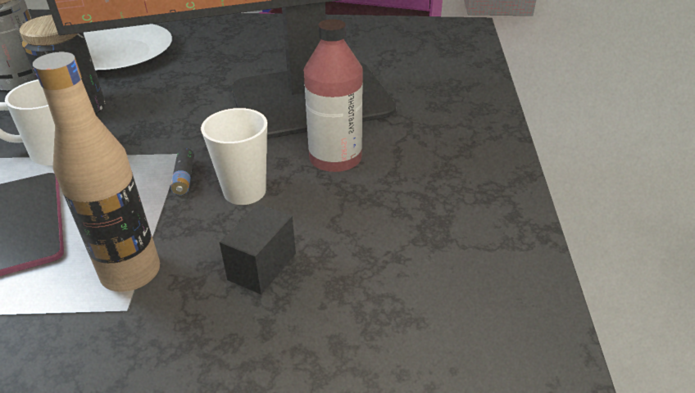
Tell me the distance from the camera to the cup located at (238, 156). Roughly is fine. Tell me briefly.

The cup located at (238, 156) sits 608 mm from the camera.

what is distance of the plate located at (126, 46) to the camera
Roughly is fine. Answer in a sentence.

The camera is separated from the plate located at (126, 46) by 990 mm.

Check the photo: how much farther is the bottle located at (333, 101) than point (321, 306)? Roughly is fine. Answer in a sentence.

The depth of the bottle located at (333, 101) exceeds that of point (321, 306) by 102 mm.

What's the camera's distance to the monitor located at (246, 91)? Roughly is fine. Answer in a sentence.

From where the picture was taken, the monitor located at (246, 91) is about 850 mm away.

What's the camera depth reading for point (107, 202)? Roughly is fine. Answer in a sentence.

From the viewpoint of this photo, point (107, 202) is 491 mm away.

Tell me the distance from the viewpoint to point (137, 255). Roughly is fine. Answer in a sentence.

From where the picture was taken, point (137, 255) is about 540 mm away.

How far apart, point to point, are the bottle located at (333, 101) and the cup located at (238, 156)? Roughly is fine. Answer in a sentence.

Measured point to point, the bottle located at (333, 101) and the cup located at (238, 156) are 126 mm apart.

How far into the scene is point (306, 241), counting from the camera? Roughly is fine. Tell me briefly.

Point (306, 241) is at a depth of 613 mm.

